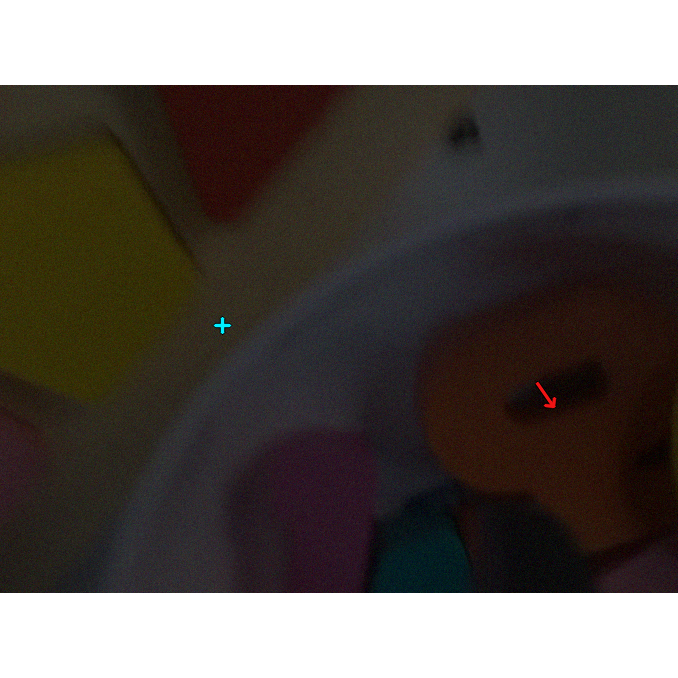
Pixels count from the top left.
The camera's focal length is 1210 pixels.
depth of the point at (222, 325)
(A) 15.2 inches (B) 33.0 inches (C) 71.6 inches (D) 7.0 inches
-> D
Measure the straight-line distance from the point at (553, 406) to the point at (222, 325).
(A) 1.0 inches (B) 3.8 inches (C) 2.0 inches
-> C
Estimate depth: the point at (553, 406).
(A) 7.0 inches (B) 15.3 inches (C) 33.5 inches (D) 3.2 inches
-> A
